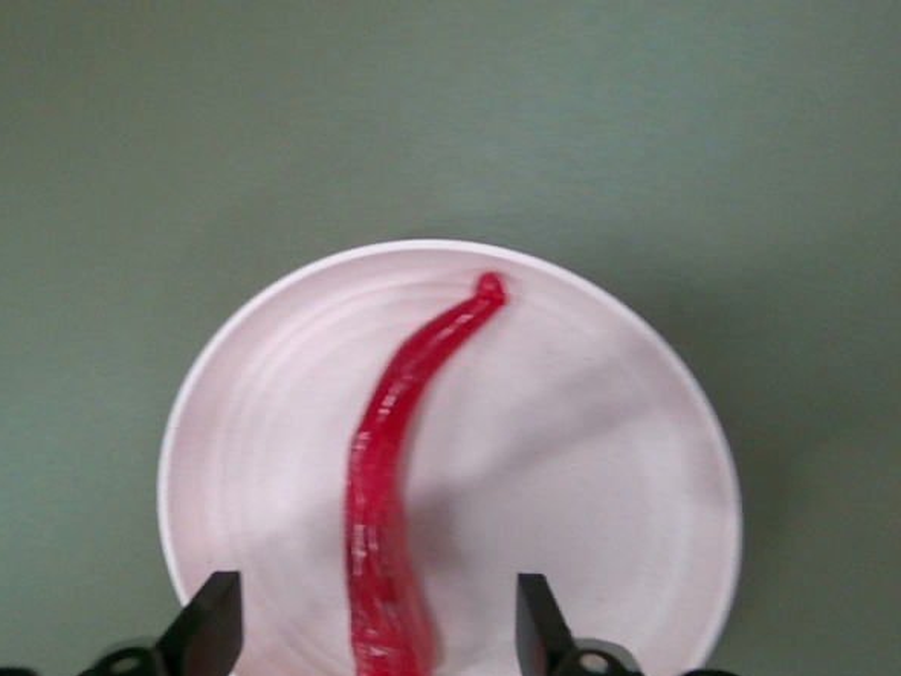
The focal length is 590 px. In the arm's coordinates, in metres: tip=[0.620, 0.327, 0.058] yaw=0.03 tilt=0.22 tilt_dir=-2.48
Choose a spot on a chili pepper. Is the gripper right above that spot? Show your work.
Chili pepper: pixel (396, 496)
Going straight down, the gripper lands at: (417, 505)
Error right in the image ≈ -0.007 m
Error up in the image ≈ 0.004 m
Image right, in the arm's axes = (cos(yaw), sin(yaw)) = (cos(0.03), sin(0.03)) = (1.000, 0.030)
Image up, in the arm's axes = (-sin(yaw), cos(yaw)) = (-0.030, 1.000)
Move = error right × image right + error up × image up = -0.007 × (1.000, 0.030) + 0.004 × (-0.030, 1.000) = (-0.007, 0.004) m
Goal = tip + move = (0.620, 0.327) + (-0.007, 0.004) = (0.613, 0.331) m
Distance to move = √((-0.007)² + 0.004²) = 0.008 m
Lined up (within 0.02 m)? 0.008 < 0.02, so yes
